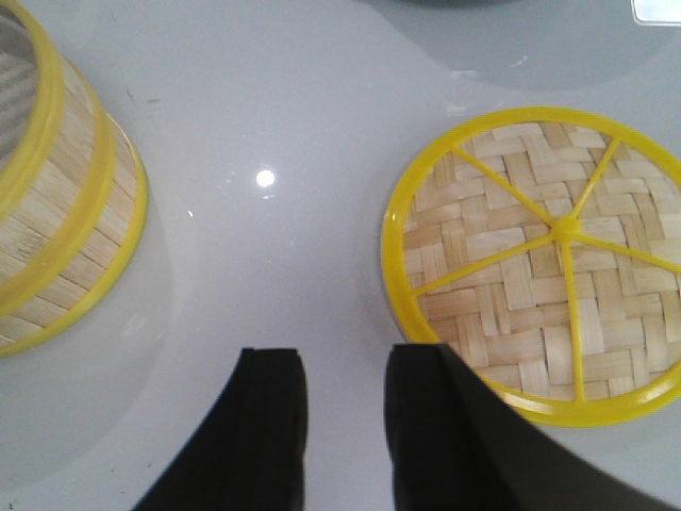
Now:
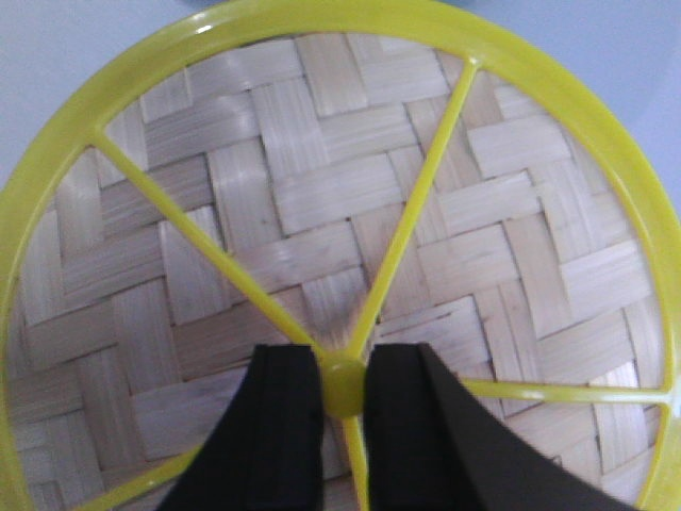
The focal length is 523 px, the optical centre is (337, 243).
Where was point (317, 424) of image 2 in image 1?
on the gripper
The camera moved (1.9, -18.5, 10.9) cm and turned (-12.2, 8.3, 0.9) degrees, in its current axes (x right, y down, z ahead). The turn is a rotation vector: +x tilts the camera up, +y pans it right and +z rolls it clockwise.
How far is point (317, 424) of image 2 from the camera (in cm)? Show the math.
In image 1: it moves with the camera, so can't triangulate
Depth: about 8.9 cm
